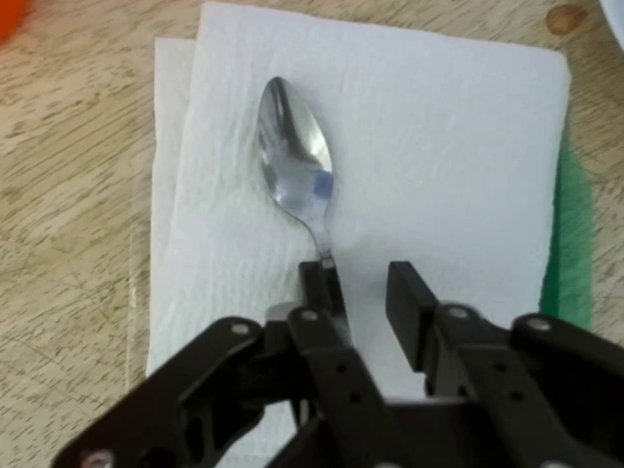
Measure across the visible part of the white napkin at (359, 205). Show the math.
Physical span ~ 15.4 cm
Edges: (153, 184), (550, 225)
Apparent span = sqrt((550 - 153)**2 + (225 - 184)**2) = 399 px
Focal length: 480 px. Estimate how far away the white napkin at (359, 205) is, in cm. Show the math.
Depth = focal length * physical span / apparent span = 480 * 15.4 / 399 = 18.5 cm
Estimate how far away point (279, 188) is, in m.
0.177
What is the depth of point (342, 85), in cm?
18.3
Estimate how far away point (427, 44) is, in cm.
18.6
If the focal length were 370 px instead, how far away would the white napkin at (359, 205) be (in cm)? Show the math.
Depth = focal length * physical span / apparent span = 370 * 15.4 / 399 = 14.3 cm
